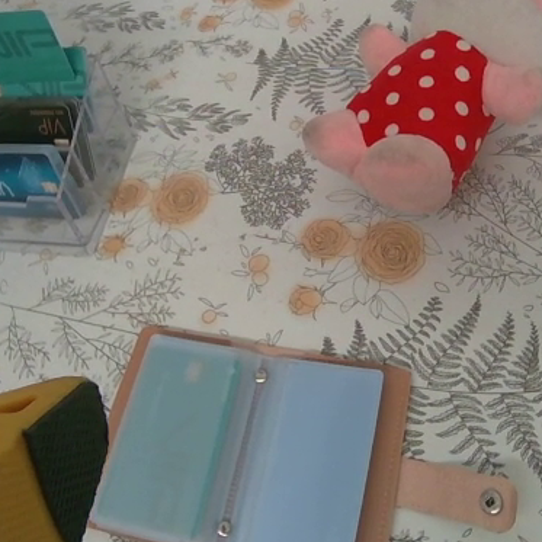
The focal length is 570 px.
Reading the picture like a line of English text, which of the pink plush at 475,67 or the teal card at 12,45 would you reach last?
the pink plush
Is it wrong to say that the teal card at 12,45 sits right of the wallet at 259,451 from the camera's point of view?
yes
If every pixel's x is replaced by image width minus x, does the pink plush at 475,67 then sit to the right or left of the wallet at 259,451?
left
